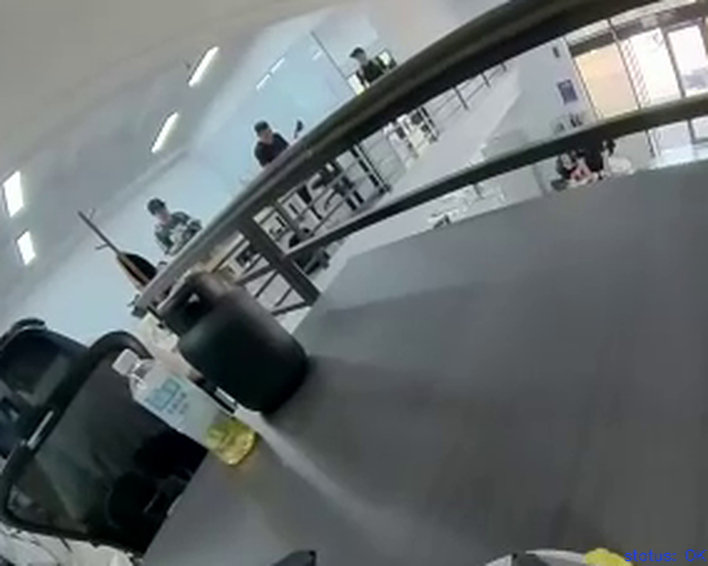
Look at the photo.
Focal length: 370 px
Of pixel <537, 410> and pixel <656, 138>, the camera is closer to pixel <537, 410>.
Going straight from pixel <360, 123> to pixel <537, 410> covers 62.4 centimetres.
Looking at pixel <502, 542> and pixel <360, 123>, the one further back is pixel <360, 123>.
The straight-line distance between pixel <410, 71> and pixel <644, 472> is 65.5 centimetres.
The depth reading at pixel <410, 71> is 62.3 centimetres.
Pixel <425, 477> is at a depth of 29.9 centimetres.
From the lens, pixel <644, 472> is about 18.2 centimetres away.
